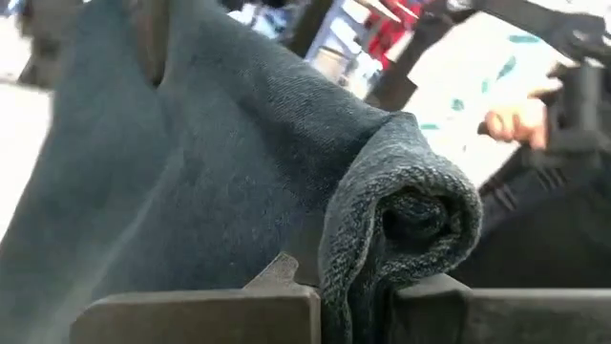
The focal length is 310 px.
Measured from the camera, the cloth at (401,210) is 0.072 m away.
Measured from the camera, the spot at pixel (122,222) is 0.170 m away.
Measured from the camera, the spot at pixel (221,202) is 0.141 m away.
